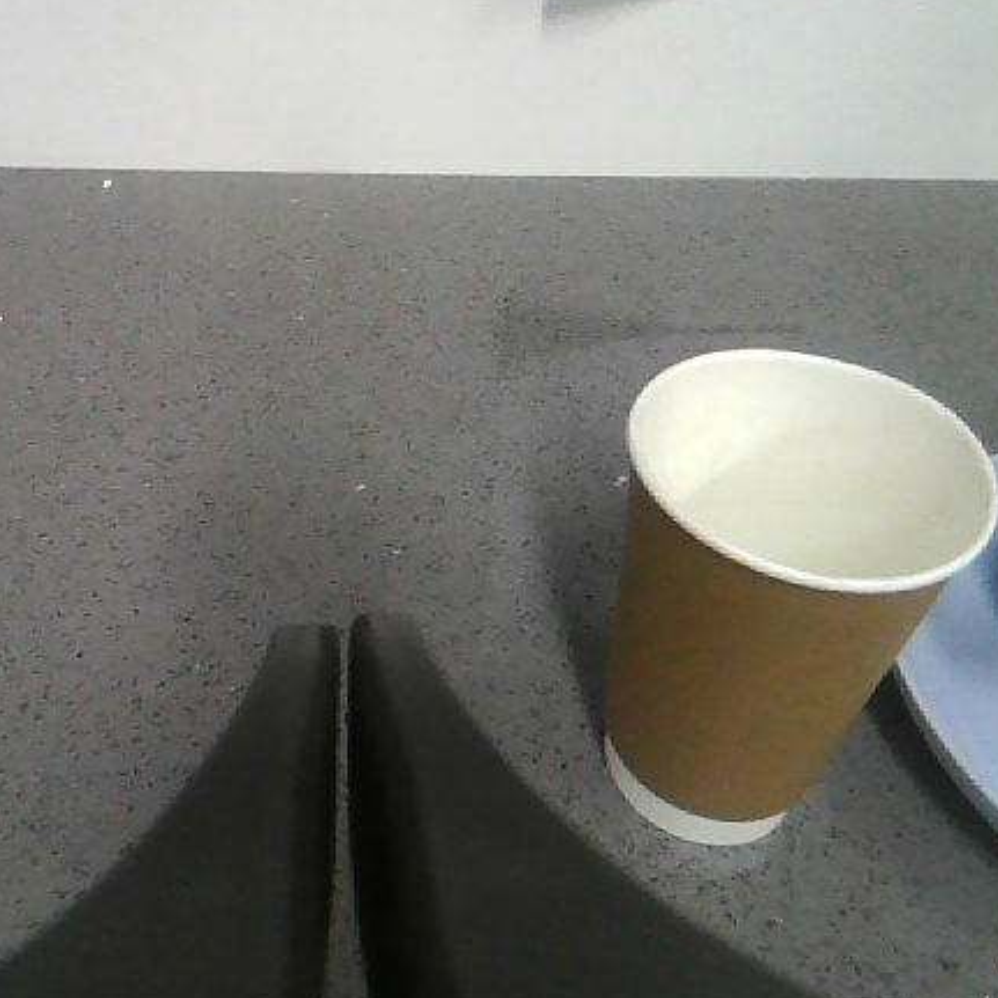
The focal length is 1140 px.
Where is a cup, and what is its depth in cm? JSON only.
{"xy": [811, 496], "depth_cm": 32.7}
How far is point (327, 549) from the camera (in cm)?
43.4
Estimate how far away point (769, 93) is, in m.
0.650
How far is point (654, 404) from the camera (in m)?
0.304
